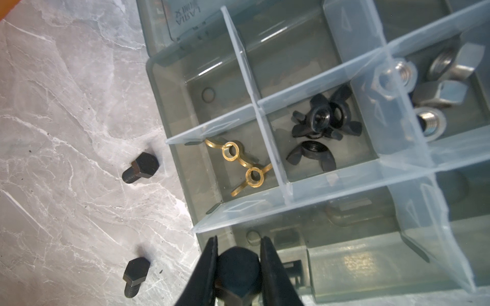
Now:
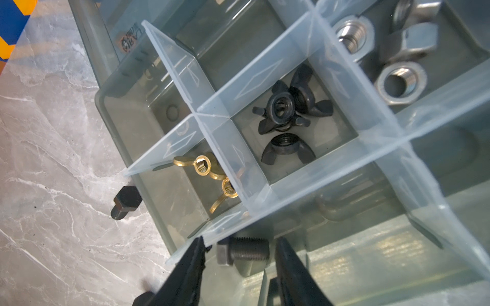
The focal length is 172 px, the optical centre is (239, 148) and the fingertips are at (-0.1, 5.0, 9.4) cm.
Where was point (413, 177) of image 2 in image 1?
[426, 201]
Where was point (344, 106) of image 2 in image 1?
[374, 130]
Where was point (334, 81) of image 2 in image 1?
[374, 108]
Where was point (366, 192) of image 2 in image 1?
[370, 207]
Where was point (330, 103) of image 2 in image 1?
[360, 124]
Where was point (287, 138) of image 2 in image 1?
[315, 146]
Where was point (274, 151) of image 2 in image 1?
[304, 154]
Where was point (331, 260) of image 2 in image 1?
[327, 258]
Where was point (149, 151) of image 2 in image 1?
[196, 128]
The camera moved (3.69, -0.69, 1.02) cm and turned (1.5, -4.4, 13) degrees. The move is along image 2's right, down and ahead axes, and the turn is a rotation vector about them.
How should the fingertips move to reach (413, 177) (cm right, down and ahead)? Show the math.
In image 1: (426, 201)
Lens distortion: small
With the camera's turn undone = (426, 201) rotated by (-1.5, 4.4, -13) degrees = (467, 162)
Disparity in x = 467 - 413 = 54 px
Pixels from centre = 467 - 239 = 228 px
Depth = (focal length * move right - pixels from centre * move ahead) / disparity = (172 * 3.69 - 228 * 1.02) / 54 = (634.68 - 232.56) / 54 = 402.12 / 54 = 7.4 cm
Right of the camera = (x - centre x) * depth / focal length = (413 - 239) * 7.4 / 172 = 7.5 cm
Down from the camera = (y - centre y) * depth / focal length = (177 - 148) * 7.4 / 172 = 1.2 cm
From the fingertips = (right, down, depth) - fingertips = (7.5, 1.2, 7.4) - (-0.1, 5.0, 9.4) = (7.6, -3.8, -2.0) cm
If I closed now, would that point be between the fingertips? no
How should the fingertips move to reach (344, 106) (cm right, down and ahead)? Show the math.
In image 1: (374, 130)
Lens distortion: small
With the camera's turn undone = (374, 130) rotated by (-1.5, 4.4, -13) degrees = (388, 100)
Disparity in x = 388 - 344 = 44 px
Pixels from centre = 388 - 239 = 149 px
Depth = (focal length * move right - pixels from centre * move ahead) / disparity = (172 * 3.69 - 149 * 1.02) / 44 = (634.68 - 151.98) / 44 = 482.7 / 44 = 11.0 cm
Right of the camera = (x - centre x) * depth / focal length = (344 - 239) * 11.0 / 172 = 6.7 cm
Down from the camera = (y - centre y) * depth / focal length = (106 - 148) * 11.0 / 172 = -2.7 cm
From the fingertips = (right, down, depth) - fingertips = (6.7, -2.7, 11.0) - (-0.1, 5.0, 9.4) = (6.8, -7.7, 1.6) cm
If I closed now, would that point be between the fingertips? no
